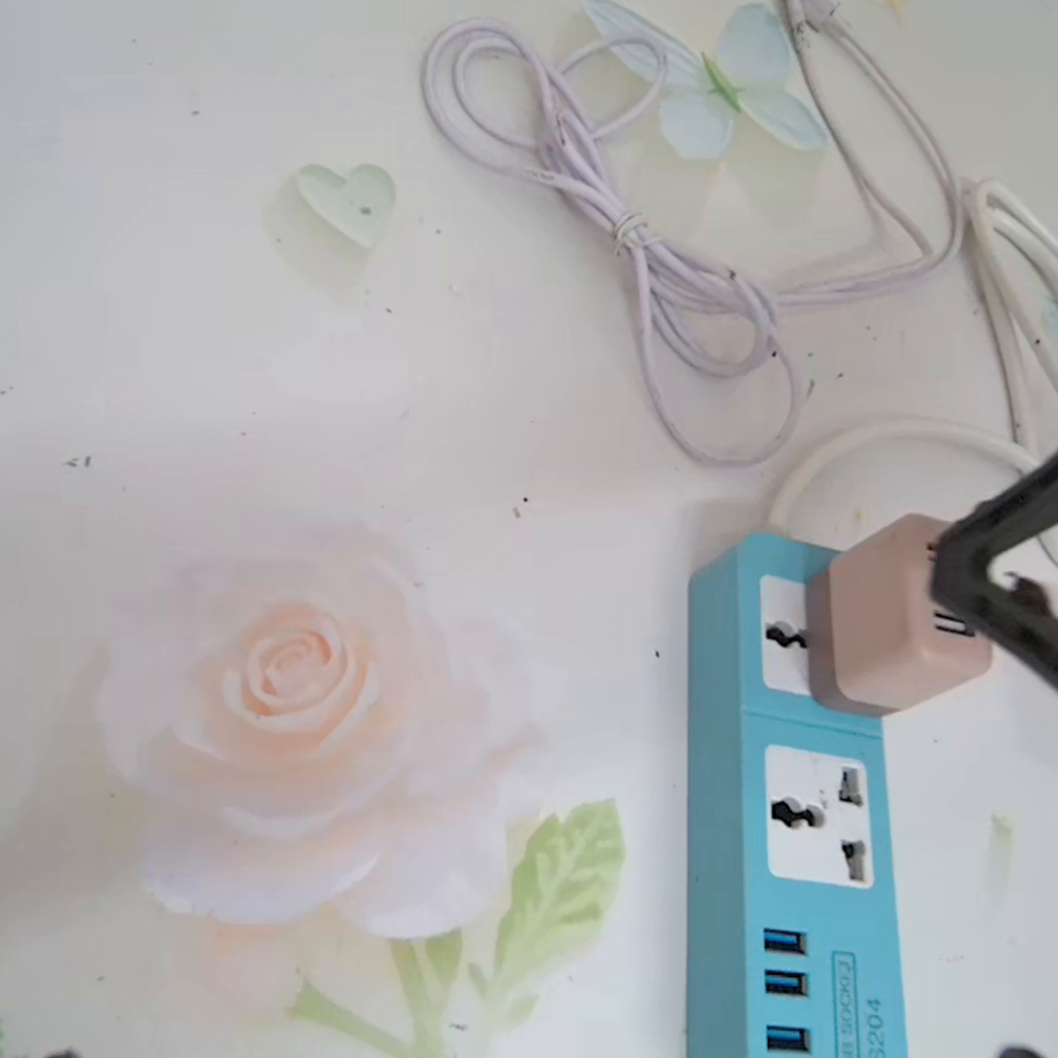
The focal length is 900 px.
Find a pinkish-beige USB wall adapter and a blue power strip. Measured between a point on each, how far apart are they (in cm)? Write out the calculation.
Pinkish-beige USB wall adapter: at (894, 649), depth ~ 23.8 cm
Blue power strip: at (796, 1023), depth ~ 23.2 cm
Offset in the image plane ~ 9.4 cm
Depth offset = 23.8 - 23.2 = 0.6 cm
Straight-line distance = sqrt(offset in the image plane**2 + depth offset**2) = sqrt(9.4**2 + 0.6**2) = 9.4 cm
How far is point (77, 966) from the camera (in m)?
0.210
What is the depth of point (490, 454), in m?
0.296
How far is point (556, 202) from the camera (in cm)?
34.4
